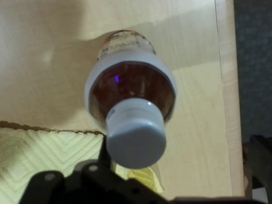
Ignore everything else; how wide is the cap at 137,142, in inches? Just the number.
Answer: 1.3
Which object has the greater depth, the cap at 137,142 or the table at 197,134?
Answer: table
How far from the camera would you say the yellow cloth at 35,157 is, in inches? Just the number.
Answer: 13.2
